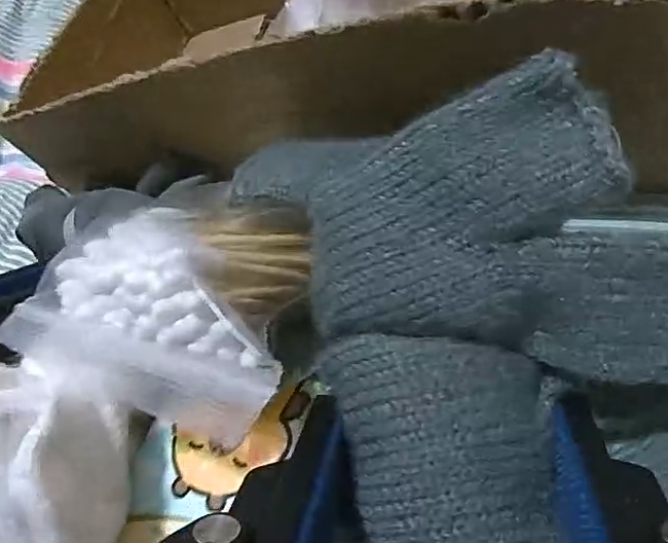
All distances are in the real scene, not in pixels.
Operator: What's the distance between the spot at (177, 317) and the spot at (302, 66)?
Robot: around 65 millimeters
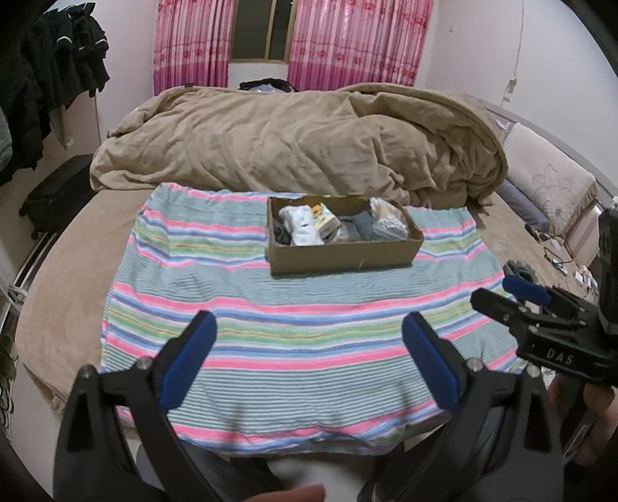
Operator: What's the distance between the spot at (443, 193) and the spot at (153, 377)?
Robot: around 728 millimeters
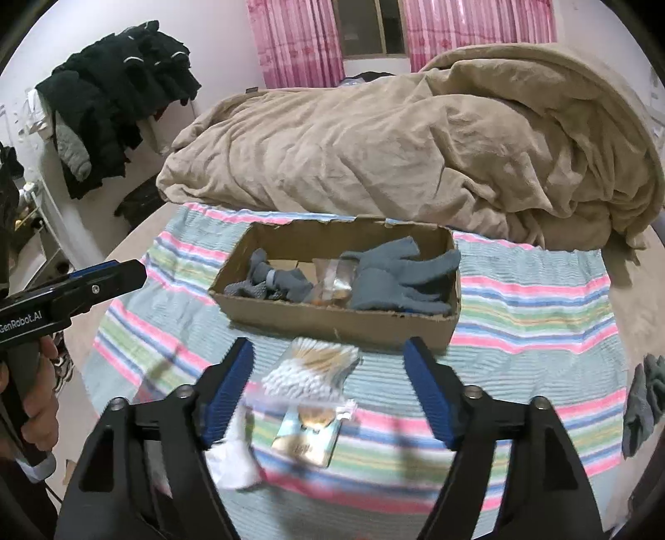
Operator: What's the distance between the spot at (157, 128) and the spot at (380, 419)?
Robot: around 1802 millimeters
